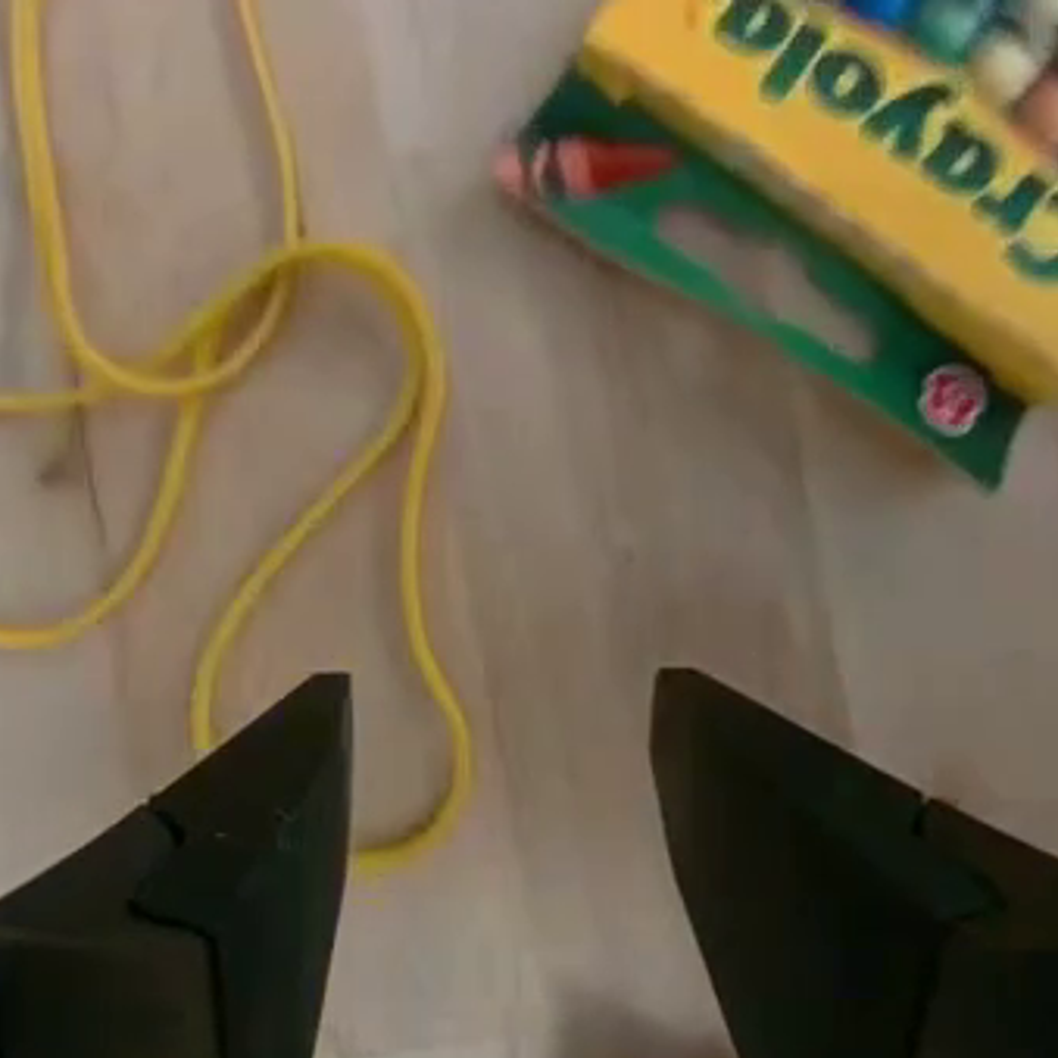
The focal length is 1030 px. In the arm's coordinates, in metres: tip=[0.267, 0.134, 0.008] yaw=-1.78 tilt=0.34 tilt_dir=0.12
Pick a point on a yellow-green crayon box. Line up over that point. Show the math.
Yellow-green crayon box: pixel (1012, 142)
Spot straight below the gripper: (531, 700)
Offset right in the picture ≈ 0.053 m
Offset up in the picture ≈ 0.064 m
Picture right, in the arm's axes = (cos(yaw), sin(yaw)) = (cos(-1.78), sin(-1.78)) = (-0.208, -0.978)
Picture up, in the arm's axes = (-sin(yaw), cos(yaw)) = (0.978, -0.208)
Move = offset right × picture right + offset up × picture up = 0.053 × (-0.208, -0.978) + 0.064 × (0.978, -0.208) = (0.052, -0.065) m
New position = tip + move = (0.267, 0.134) + (0.052, -0.065) = (0.319, 0.069) m
Length of the move = √(0.052² + (-0.065)²) = 0.083 m
Lined up to begin with (within 0.02 m)? 0.083 ≥ 0.02, so no
